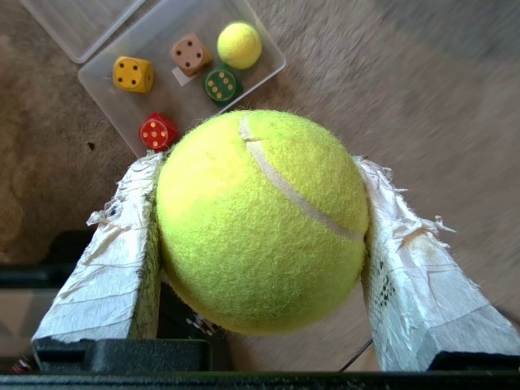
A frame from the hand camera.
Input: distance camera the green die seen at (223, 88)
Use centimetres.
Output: 55.6 centimetres
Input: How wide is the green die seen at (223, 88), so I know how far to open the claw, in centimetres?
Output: 4.9 centimetres
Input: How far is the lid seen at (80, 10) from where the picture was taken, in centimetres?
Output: 60.4 centimetres
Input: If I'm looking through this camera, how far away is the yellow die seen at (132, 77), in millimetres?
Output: 565 millimetres
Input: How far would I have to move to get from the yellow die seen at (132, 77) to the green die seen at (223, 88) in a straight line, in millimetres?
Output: 143 millimetres
